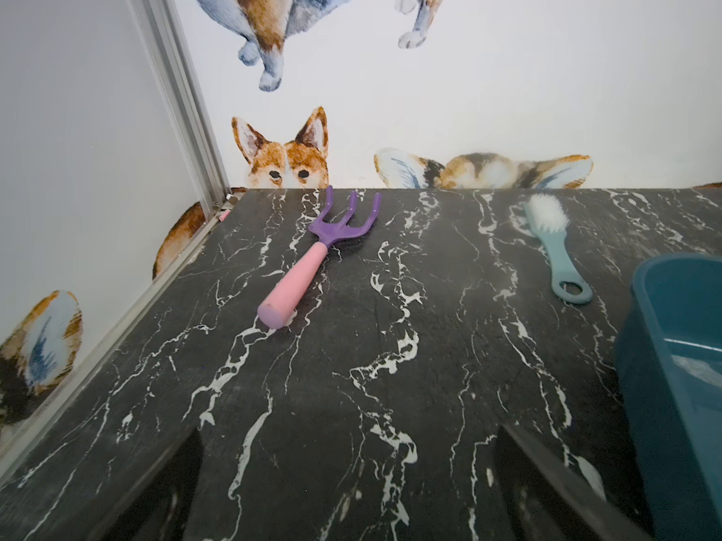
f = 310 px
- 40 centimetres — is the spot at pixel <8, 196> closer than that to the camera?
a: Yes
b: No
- a
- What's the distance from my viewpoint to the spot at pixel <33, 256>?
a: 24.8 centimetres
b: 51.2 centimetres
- a
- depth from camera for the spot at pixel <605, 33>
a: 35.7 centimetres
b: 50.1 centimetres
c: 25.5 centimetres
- a
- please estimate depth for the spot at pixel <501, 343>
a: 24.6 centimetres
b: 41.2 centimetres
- a
